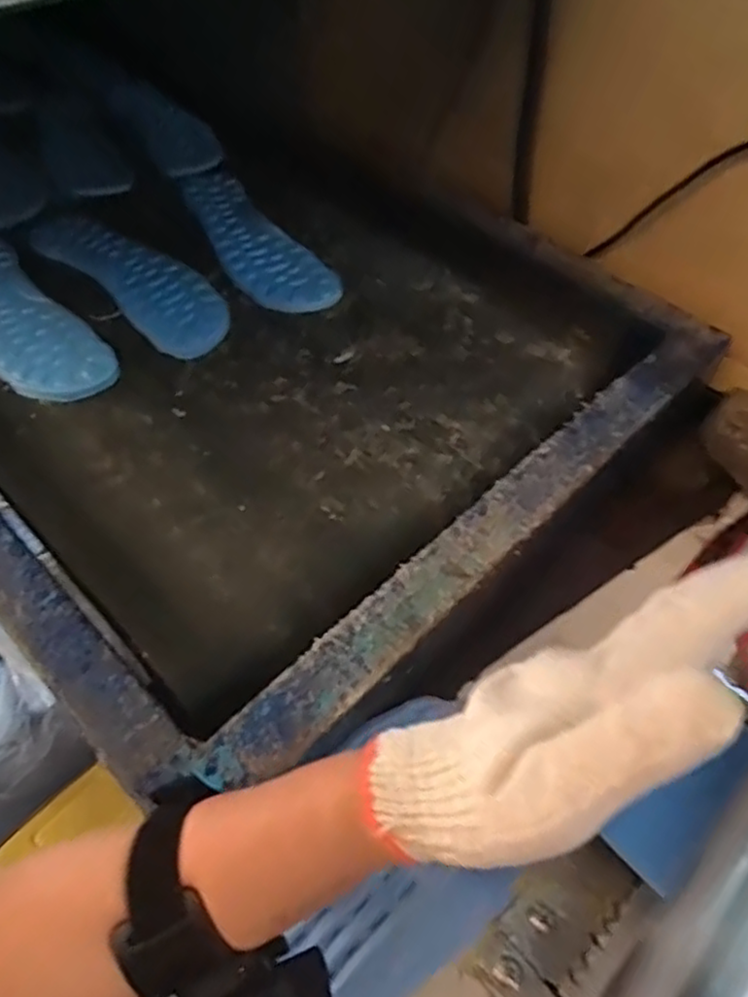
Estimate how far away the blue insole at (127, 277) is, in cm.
64.1
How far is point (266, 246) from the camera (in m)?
0.682
